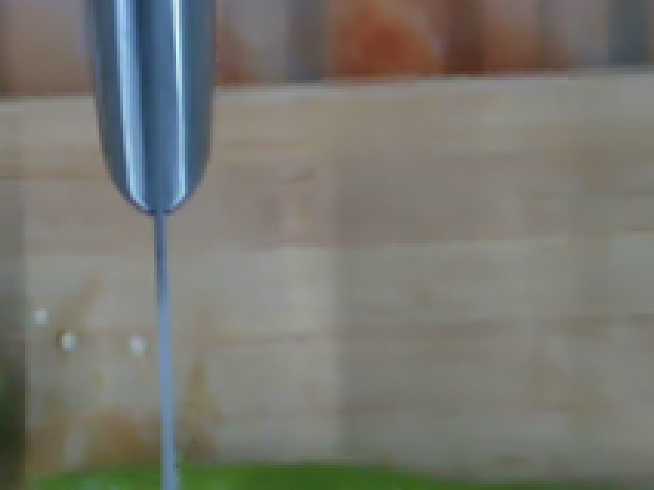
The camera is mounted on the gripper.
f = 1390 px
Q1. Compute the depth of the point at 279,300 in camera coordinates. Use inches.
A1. 13.2 inches

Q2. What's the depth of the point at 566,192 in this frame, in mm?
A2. 340 millimetres

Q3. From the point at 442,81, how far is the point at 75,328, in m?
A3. 0.107 metres

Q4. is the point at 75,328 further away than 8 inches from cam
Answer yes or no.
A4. yes

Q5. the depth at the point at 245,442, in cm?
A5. 33.6 centimetres

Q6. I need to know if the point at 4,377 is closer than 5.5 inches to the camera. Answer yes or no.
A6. no

